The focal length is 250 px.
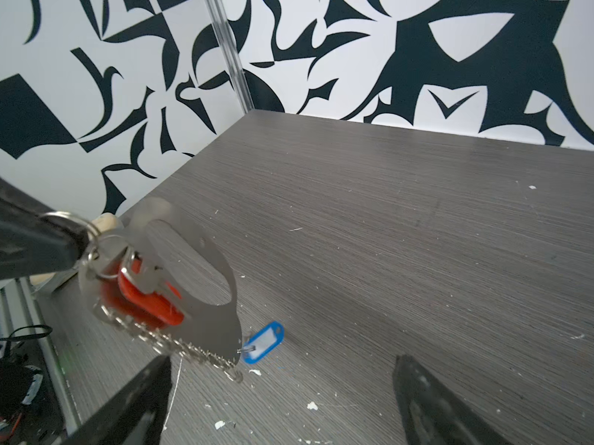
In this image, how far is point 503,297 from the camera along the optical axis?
0.298 metres

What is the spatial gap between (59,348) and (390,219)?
0.566 m

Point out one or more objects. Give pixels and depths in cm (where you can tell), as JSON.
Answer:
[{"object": "blue tag", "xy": [264, 343], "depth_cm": 30.2}, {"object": "silver key", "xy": [154, 281], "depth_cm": 11.9}, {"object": "red tag", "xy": [148, 304], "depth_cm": 11.7}, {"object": "keyring", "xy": [209, 331]}]

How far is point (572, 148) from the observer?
424mm

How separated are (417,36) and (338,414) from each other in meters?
0.583

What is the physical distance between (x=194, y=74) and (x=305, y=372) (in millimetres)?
762

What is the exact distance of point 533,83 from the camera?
0.428m

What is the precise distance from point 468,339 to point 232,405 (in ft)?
0.888

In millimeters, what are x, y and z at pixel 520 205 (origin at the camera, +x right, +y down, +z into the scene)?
(320, -23, 375)

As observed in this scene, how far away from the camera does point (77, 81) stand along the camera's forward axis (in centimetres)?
51.3

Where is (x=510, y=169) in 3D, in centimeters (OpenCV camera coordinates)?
(34.4, -8.1, 42.3)

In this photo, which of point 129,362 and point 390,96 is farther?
point 390,96

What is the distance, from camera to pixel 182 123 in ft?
2.344

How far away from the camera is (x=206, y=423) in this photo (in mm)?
273

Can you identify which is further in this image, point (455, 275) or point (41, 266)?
point (455, 275)

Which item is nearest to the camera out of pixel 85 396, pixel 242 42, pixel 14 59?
pixel 85 396

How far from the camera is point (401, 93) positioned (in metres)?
0.556

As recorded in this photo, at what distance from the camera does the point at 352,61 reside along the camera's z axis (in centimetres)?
57.3
